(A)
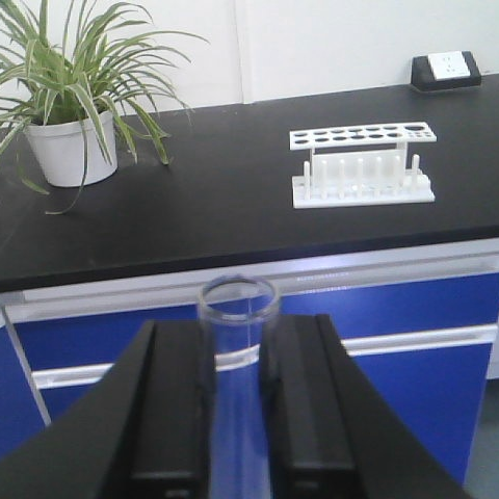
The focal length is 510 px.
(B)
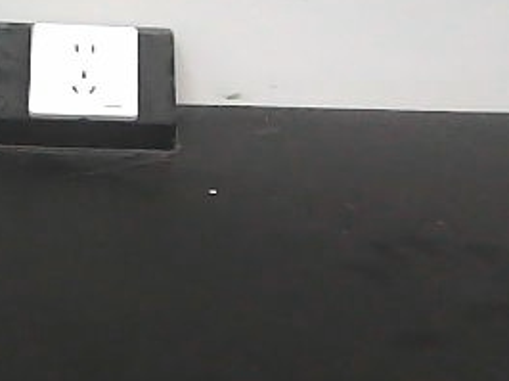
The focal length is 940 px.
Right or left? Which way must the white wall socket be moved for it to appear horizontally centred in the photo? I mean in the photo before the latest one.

left

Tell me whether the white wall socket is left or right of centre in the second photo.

left

